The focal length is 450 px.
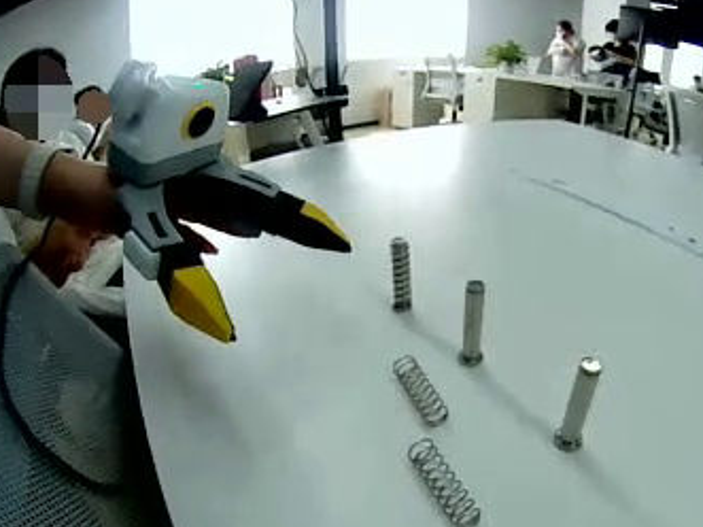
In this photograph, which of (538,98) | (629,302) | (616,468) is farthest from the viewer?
(538,98)

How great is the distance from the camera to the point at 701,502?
16.0 cm

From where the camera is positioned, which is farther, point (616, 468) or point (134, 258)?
point (134, 258)

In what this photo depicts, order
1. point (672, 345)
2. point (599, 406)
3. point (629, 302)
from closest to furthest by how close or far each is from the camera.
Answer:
point (599, 406) < point (672, 345) < point (629, 302)

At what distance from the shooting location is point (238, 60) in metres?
2.63

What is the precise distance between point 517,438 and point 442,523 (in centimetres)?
7.0

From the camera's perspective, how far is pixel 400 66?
4.59 meters

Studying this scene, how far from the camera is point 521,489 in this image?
0.19m

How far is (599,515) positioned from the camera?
0.558ft

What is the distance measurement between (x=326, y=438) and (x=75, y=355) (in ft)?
0.71

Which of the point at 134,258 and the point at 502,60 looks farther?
the point at 502,60

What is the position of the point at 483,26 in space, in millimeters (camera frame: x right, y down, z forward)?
(1292, -2822, 4563)

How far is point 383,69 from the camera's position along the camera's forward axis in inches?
181.15

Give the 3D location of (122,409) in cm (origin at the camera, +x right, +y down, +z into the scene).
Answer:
(-18.4, 9.8, 30.7)

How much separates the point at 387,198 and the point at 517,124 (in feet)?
2.29

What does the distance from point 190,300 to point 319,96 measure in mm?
1005

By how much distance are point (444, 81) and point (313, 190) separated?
13.496 ft

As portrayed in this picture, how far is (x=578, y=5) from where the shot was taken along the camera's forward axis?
461.4 centimetres

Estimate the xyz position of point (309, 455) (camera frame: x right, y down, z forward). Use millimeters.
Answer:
(-26, 104, 233)

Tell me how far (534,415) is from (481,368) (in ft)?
0.17

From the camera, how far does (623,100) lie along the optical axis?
10.914ft

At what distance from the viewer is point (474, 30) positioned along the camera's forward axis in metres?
4.57

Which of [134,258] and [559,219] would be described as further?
[559,219]
